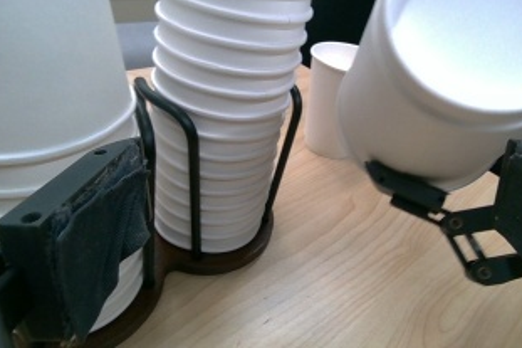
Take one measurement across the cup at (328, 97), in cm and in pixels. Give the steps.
Real span ≈ 12.6 cm
Edges: (323, 155), (334, 43)
Apparent span = √((334 − 323)² + (155 − 43)²) = 113 px
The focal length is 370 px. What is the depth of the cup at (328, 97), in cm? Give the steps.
Distance from the camera = focal length × real span / apparent span = 370 × 12.6 / 113 = 41.3 cm
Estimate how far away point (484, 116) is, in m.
0.103
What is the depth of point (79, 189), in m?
0.069
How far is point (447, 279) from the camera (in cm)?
30.0
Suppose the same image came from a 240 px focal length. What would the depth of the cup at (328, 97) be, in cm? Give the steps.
Distance from the camera = focal length × real span / apparent span = 240 × 12.6 / 113 = 26.8 cm
